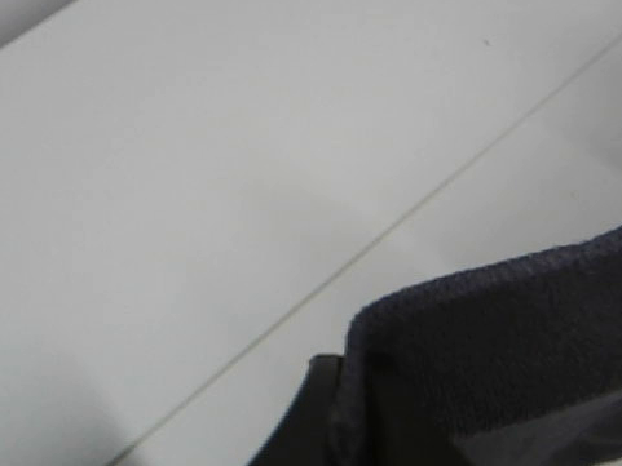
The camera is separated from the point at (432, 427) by 9 centimetres.
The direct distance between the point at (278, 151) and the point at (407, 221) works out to 16 centimetres.
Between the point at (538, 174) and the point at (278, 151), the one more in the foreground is the point at (538, 174).
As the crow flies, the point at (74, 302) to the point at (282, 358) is 21 centimetres.
